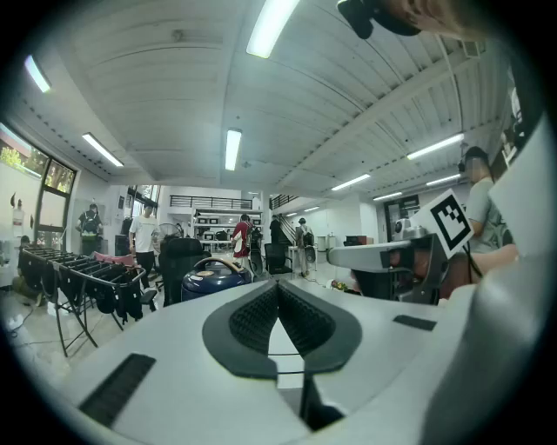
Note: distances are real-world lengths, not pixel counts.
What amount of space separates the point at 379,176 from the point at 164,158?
5.865m

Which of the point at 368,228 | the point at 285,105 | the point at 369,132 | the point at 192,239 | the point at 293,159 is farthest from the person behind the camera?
the point at 368,228

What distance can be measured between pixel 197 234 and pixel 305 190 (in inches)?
150.54

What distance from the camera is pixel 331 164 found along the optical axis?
3.037 metres

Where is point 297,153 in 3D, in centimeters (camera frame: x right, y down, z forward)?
(42.9, -139.0, 263.1)

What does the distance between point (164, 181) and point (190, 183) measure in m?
0.761

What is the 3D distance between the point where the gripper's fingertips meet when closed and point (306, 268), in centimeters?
374.0

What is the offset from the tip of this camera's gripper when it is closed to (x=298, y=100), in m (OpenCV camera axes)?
(0.268, -1.612, 1.266)

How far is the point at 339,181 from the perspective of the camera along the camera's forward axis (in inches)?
158.73

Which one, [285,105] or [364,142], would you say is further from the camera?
[364,142]

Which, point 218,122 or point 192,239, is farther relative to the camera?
point 218,122

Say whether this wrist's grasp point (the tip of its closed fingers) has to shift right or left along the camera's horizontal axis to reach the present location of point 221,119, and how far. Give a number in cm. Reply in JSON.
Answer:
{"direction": "left", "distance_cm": 74.8}

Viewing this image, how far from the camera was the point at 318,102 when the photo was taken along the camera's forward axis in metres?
1.398

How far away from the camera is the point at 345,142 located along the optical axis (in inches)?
78.90

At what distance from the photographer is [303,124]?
71.88 inches

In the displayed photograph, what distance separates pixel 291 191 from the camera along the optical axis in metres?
4.587

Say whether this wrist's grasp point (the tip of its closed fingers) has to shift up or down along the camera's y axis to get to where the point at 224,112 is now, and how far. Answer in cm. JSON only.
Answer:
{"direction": "up", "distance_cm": 156.4}

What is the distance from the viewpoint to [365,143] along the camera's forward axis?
2129 millimetres

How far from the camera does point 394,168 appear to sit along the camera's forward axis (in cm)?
284.6

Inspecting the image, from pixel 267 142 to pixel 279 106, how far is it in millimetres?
835

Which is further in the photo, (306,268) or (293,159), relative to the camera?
(306,268)

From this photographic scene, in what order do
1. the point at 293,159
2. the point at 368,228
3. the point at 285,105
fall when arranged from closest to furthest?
the point at 285,105 < the point at 293,159 < the point at 368,228

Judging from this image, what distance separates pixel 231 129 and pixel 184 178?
8.877ft

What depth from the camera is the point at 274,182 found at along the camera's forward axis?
4182 mm

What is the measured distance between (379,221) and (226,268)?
6146 millimetres

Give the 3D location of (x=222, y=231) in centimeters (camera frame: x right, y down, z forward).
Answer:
(-147.6, 36.8, 337.1)

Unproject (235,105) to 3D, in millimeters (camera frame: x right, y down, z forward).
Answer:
(-566, -1528, 1410)
